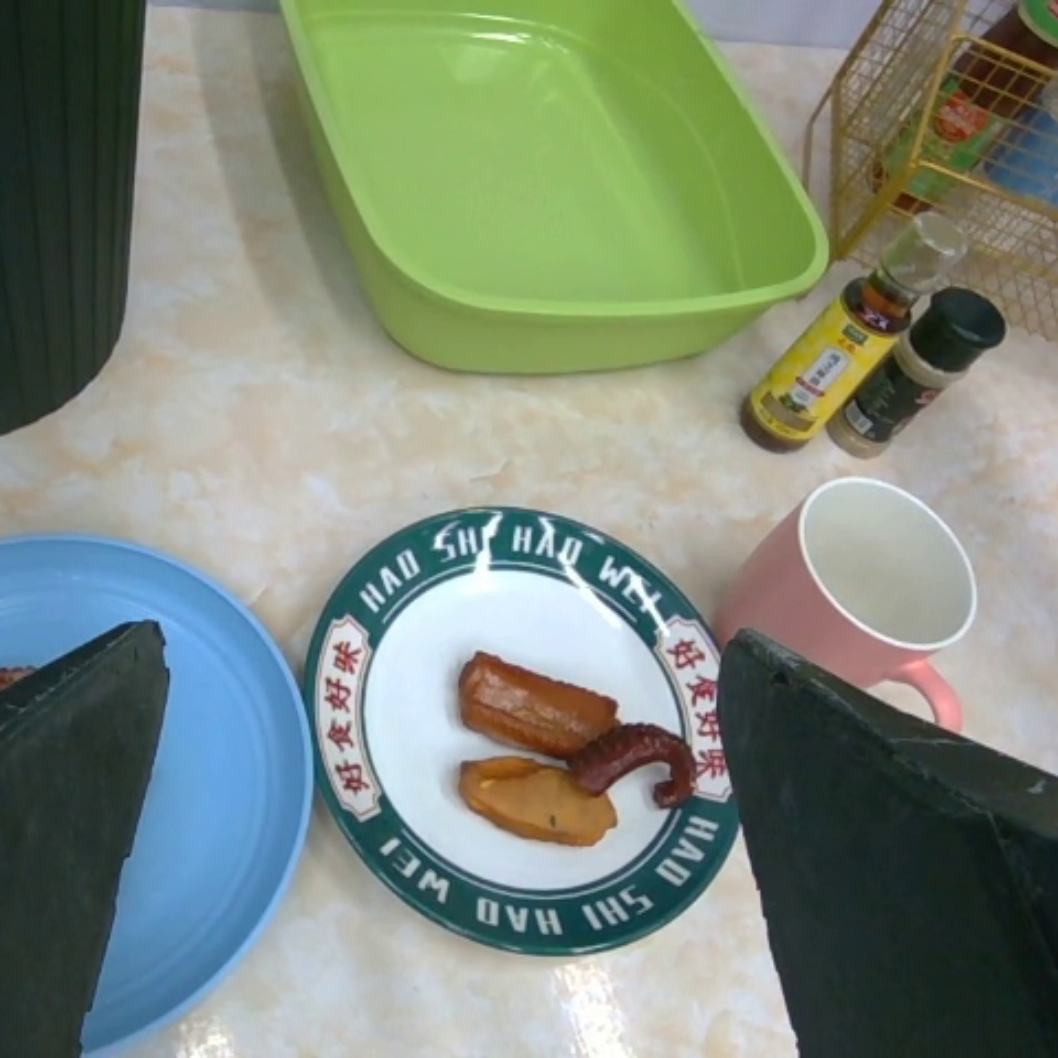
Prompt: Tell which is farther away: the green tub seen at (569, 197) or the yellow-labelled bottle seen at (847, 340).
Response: green tub

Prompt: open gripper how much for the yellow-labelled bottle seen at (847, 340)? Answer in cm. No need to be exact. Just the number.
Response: 4

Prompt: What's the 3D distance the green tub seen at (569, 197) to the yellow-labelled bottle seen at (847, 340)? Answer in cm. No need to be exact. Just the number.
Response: 22

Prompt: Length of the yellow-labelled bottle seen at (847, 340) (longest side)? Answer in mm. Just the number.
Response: 146

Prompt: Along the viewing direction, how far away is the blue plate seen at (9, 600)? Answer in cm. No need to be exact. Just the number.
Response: 39

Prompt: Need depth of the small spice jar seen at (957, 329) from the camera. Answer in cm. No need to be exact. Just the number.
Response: 49

